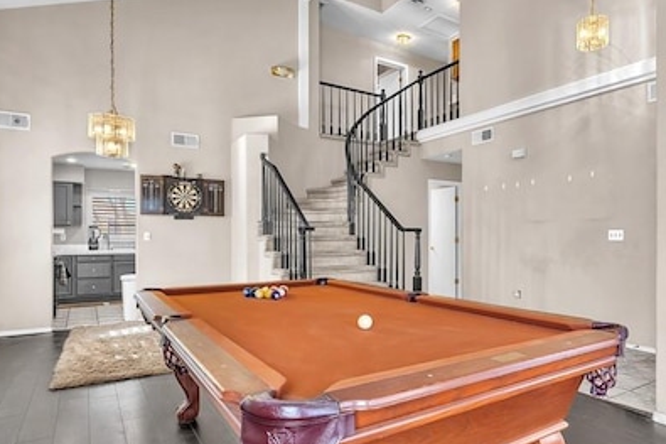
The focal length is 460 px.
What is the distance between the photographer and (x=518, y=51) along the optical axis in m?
5.78

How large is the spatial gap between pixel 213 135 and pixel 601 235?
214 inches

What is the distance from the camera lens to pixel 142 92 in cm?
684

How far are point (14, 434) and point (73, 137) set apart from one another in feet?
14.5

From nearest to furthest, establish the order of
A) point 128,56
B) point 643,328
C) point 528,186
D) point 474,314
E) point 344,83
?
1. point 474,314
2. point 643,328
3. point 528,186
4. point 128,56
5. point 344,83

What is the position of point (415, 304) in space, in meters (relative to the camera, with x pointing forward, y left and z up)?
(2.46, -0.47, -0.46)

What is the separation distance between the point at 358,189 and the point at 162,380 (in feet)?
12.5

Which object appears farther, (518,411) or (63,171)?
(63,171)

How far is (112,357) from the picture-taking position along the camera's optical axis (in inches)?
186

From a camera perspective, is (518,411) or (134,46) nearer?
(518,411)

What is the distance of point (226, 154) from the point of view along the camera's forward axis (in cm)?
718

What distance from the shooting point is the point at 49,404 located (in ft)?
11.6

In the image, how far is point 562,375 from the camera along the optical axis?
1.28 metres

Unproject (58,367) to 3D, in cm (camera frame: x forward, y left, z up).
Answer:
(449, 245, -133)

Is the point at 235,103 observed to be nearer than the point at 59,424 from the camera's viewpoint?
No

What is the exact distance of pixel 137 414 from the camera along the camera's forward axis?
3.26 m

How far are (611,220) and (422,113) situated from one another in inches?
166

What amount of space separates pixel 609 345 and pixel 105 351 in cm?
485

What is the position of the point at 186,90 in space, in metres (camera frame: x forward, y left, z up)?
(7.06, 2.03, 1.87)

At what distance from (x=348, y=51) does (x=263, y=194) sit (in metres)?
4.45

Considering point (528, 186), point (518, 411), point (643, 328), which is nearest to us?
point (518, 411)

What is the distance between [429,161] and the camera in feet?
24.9

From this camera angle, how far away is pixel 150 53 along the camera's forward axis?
691 cm
